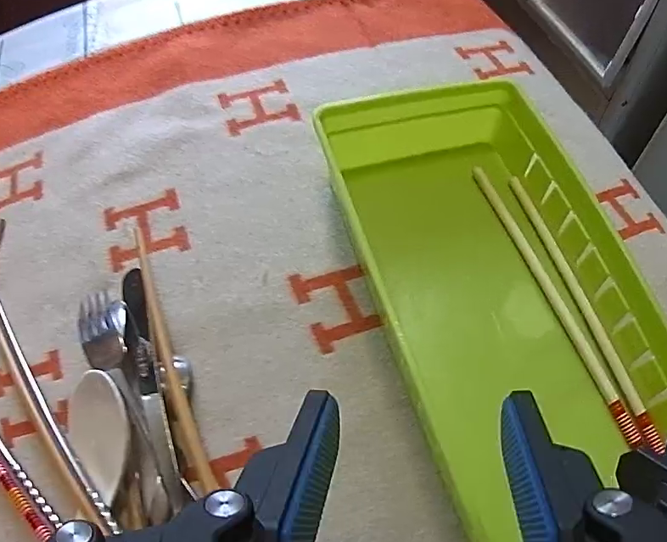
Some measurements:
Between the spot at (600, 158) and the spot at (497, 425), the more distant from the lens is the spot at (600, 158).
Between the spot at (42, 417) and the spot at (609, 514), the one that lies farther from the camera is the spot at (42, 417).
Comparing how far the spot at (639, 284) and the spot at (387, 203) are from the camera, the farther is the spot at (387, 203).
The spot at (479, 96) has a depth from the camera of 0.28 meters.
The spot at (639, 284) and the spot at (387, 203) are 0.14 meters apart.
